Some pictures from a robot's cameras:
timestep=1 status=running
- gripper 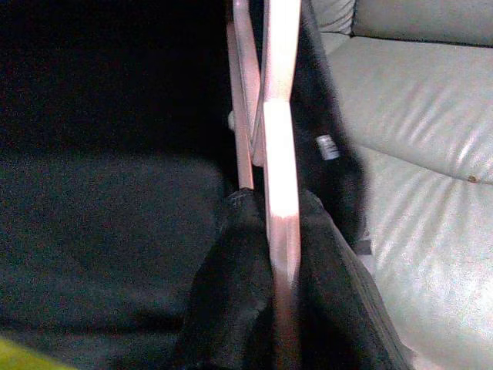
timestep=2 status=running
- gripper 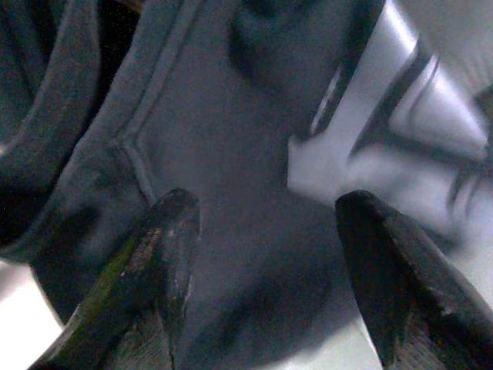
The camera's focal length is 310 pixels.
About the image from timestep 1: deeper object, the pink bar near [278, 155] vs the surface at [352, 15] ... the surface at [352, 15]
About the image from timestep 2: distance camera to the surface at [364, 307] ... 7.8cm
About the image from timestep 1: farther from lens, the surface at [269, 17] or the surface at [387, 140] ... the surface at [387, 140]
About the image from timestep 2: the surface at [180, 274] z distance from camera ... 7.6cm
